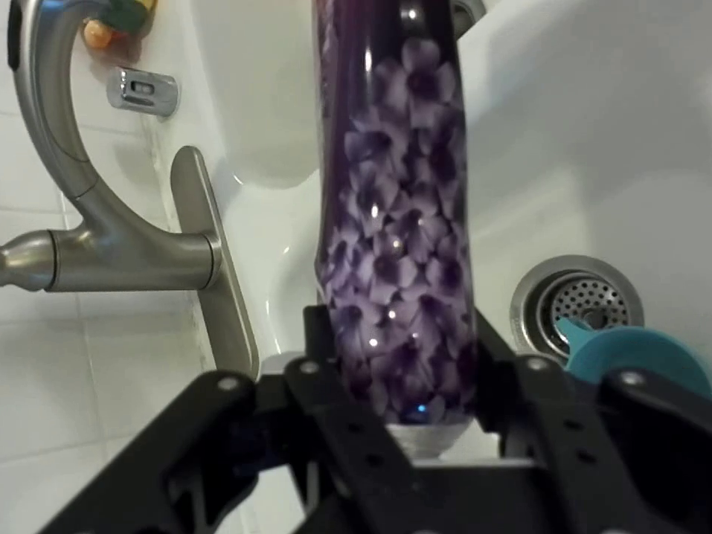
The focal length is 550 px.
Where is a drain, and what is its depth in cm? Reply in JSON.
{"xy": [580, 298], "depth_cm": 44.8}
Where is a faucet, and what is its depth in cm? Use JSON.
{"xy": [132, 259], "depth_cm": 45.9}
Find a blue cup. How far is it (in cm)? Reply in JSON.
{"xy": [640, 354], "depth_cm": 39.9}
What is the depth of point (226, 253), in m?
0.510
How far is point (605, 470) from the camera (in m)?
0.085
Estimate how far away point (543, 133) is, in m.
0.440
